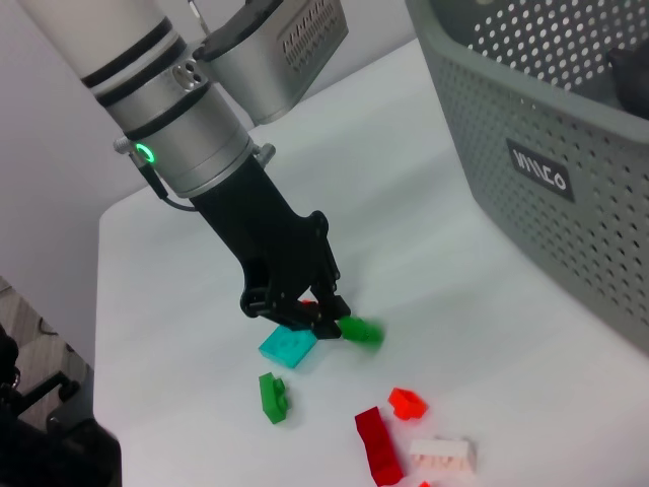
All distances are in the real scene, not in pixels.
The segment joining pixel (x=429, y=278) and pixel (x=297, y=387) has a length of 12.1 centimeters.
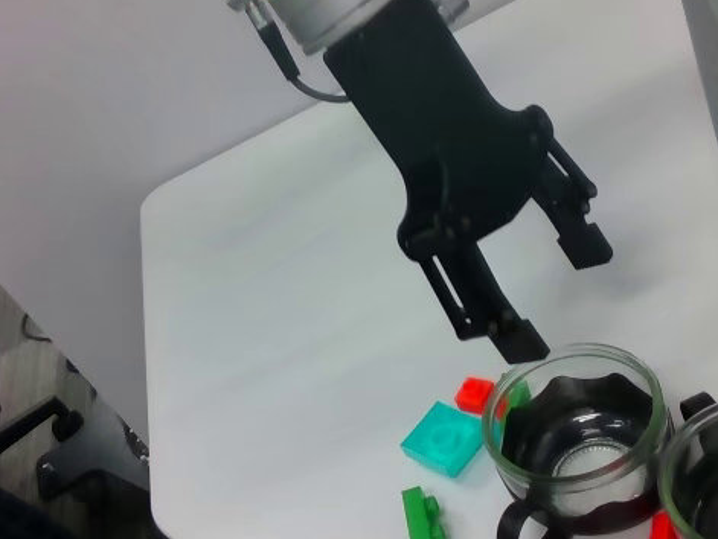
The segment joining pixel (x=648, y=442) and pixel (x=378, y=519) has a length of 13.8 centimeters.
